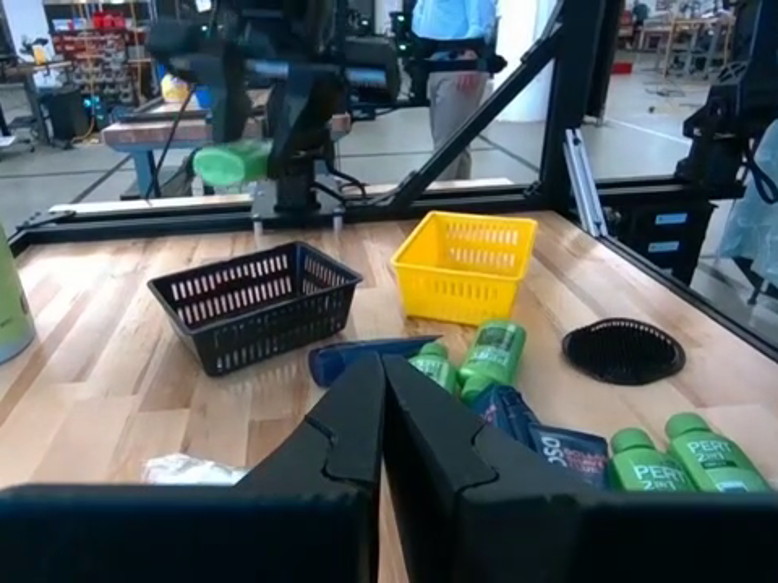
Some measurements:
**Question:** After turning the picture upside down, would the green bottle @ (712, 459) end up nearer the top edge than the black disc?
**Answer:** yes

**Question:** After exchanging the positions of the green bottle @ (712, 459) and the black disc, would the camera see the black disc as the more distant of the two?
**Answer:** no

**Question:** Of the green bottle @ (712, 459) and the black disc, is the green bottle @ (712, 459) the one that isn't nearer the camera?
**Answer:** no

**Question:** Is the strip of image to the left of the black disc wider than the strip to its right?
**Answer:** yes

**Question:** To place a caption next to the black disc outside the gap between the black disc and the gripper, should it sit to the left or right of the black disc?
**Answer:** right

